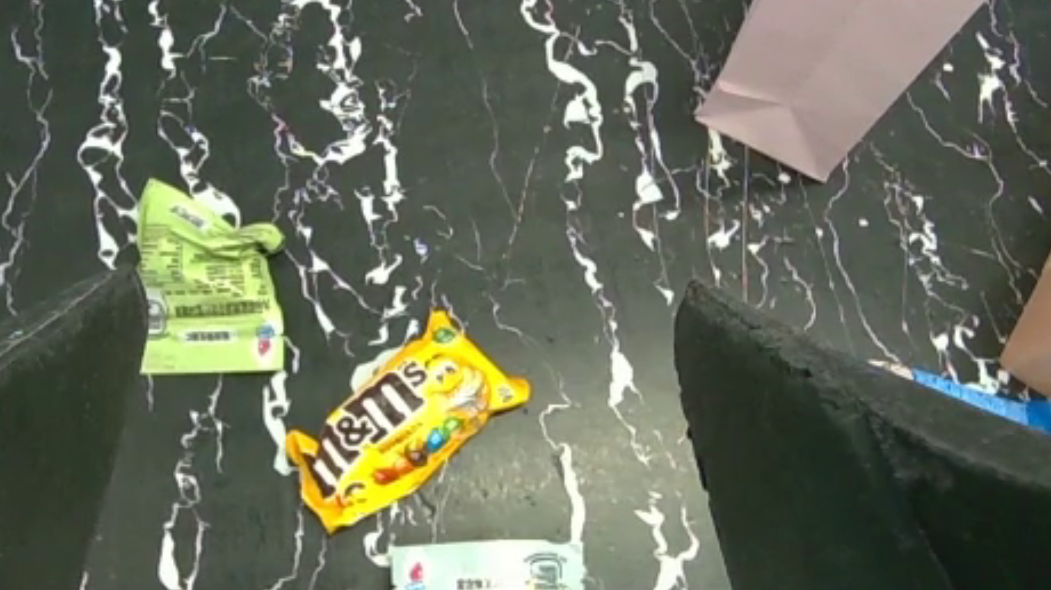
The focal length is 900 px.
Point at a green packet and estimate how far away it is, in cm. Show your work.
Location: (215, 321)
Edges: (211, 209), (211, 371)
Apparent size = 371 - 209 = 162 px
Physical size ≈ 8.5 cm
Distance = focal length * physical size / apparent size = 900 * 8.5 / 162 = 47.2 cm
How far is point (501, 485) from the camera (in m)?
0.443
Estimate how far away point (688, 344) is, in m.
0.140
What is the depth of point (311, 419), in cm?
45.5
